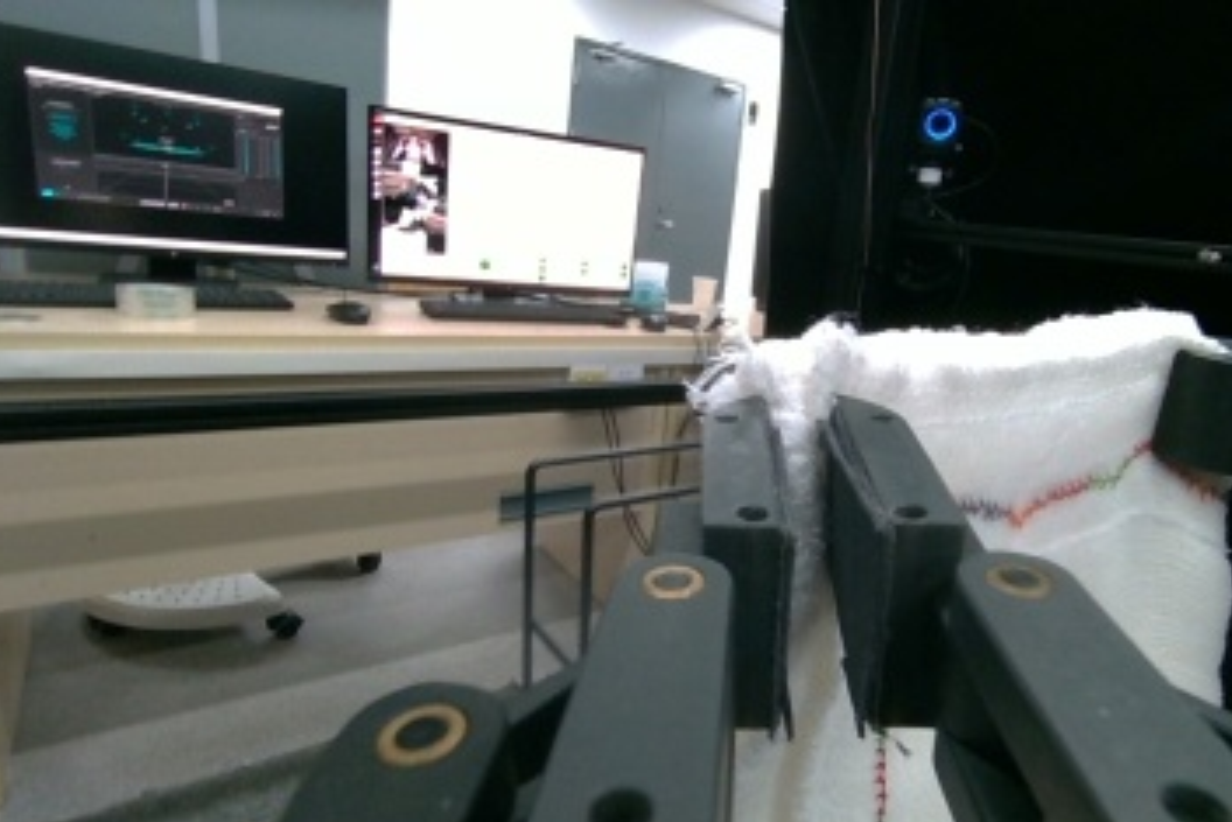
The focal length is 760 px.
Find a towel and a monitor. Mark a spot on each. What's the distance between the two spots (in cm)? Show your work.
Towel: pixel (1030, 407), depth: about 13.7 cm
Monitor: pixel (162, 159), depth: about 137.3 cm
Offset in the image plane: about 117.0 cm
Depth offset = 137.3 - 13.7 = 123.6 cm
Straight-line distance = sqrt(offset in the image plane^2 + depth offset^2) = sqrt(117.0^2 + 123.6^2) = 170.2 cm
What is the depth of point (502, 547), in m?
2.217
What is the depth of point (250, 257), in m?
1.497
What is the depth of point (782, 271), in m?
1.490
